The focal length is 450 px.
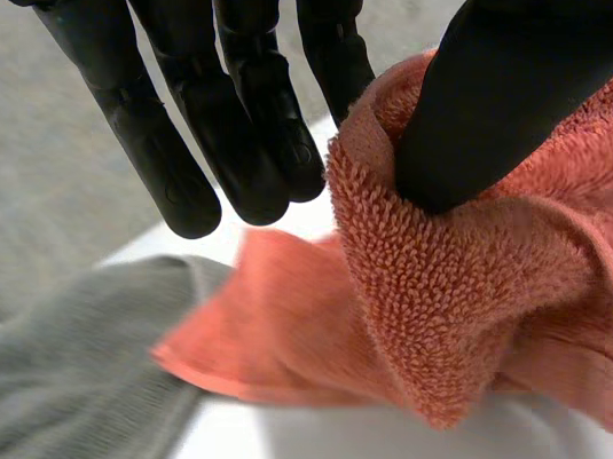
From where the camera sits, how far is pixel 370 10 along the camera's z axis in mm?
683

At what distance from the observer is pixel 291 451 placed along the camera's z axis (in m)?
0.18

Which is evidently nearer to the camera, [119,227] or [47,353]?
[47,353]

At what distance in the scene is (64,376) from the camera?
32.4cm

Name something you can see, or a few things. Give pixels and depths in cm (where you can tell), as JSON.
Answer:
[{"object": "grey cloth", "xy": [48, 408], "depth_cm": 26.9}, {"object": "orange towel", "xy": [461, 294]}]

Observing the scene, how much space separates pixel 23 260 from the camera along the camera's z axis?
2.096ft

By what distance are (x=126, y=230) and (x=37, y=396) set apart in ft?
1.32

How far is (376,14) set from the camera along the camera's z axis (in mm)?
688

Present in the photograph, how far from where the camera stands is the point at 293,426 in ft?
0.64

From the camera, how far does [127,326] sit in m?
0.32

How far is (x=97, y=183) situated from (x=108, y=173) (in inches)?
0.81

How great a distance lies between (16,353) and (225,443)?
0.25m

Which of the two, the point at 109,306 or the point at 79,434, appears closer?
the point at 79,434

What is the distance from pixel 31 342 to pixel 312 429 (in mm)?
273

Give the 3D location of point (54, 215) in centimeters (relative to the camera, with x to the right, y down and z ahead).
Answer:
(-35.5, -1.9, 63.5)

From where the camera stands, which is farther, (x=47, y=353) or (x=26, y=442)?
(x=47, y=353)

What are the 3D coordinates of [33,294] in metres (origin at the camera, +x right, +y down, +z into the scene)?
(-0.397, 0.095, 0.656)

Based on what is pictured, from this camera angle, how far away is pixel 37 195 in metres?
0.62
